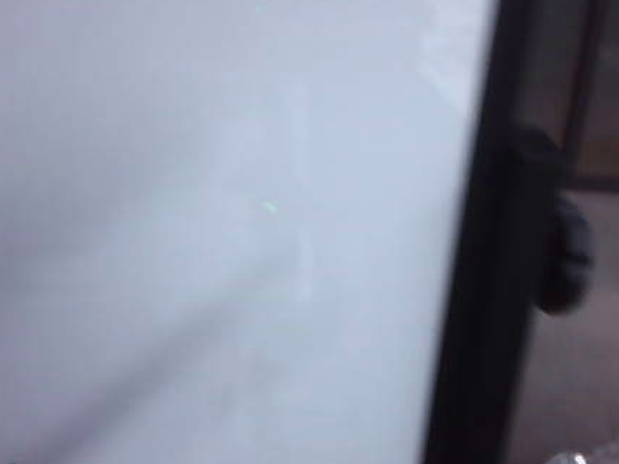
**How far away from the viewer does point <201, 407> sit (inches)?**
roughly 12.9 inches

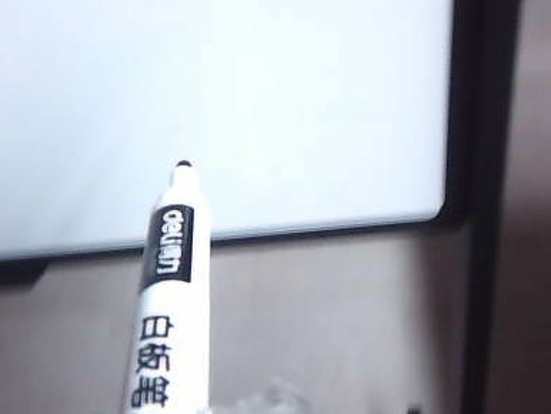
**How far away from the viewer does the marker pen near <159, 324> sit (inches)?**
roughly 4.7 inches

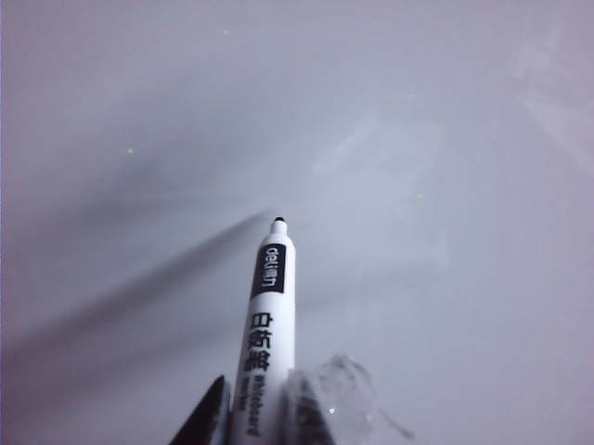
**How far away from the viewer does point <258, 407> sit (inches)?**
roughly 3.3 inches

